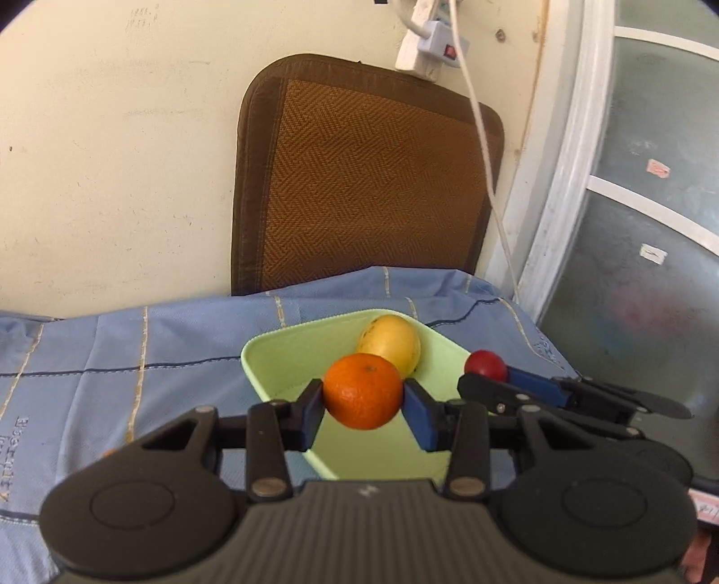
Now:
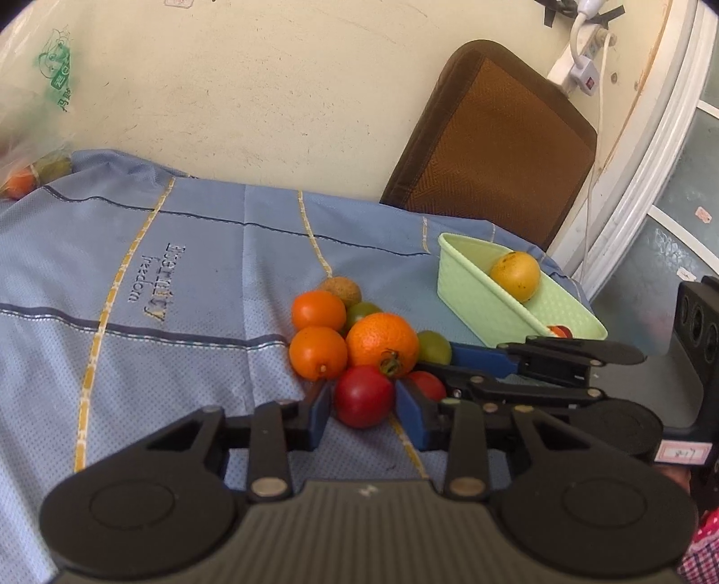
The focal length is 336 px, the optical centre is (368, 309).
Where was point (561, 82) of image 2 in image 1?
[412, 66]
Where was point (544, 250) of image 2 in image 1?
[470, 271]
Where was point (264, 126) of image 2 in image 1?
[92, 255]
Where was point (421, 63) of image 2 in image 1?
[219, 121]
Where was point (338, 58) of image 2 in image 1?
[129, 158]
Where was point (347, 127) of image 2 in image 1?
[166, 227]
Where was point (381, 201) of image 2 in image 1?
[231, 291]
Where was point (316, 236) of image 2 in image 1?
[146, 367]
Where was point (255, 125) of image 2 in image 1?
[84, 256]
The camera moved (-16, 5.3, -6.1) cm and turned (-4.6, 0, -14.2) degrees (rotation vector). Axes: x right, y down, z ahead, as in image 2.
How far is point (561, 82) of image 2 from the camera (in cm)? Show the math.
Same point in image 1: (412, 66)
Lens distortion: too large to triangulate
Depth ≈ 33.5 cm
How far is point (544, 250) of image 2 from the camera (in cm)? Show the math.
Same point in image 1: (470, 271)
Lens distortion: too large to triangulate
Depth ≈ 59.5 cm
